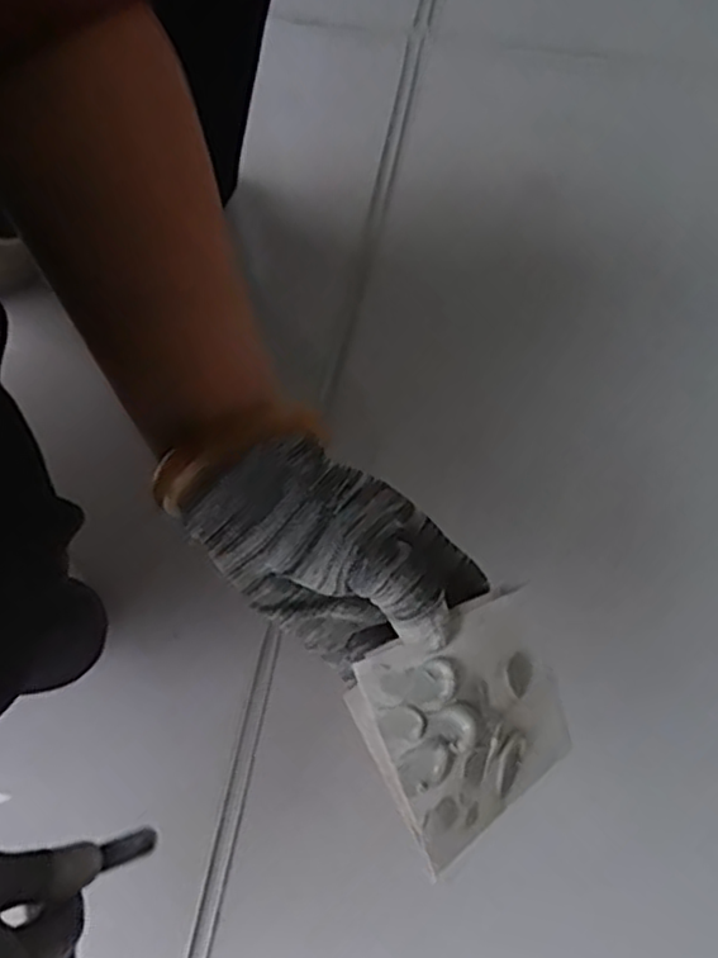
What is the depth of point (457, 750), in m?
0.322
